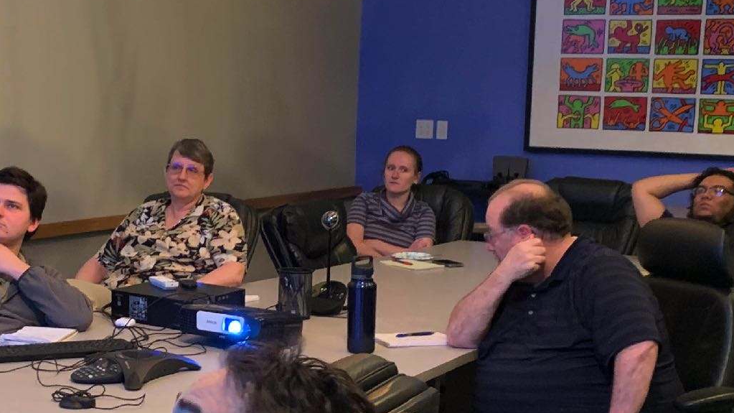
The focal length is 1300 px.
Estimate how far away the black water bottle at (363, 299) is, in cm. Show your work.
Edges: (361, 256), (361, 353)
Actual size ≈ 26.4 cm
Size in pixels = 353 - 256 = 97 px
Distance = focal length * actual size / size in pixels = 1300 * 26.4 / 97 = 353.8 cm
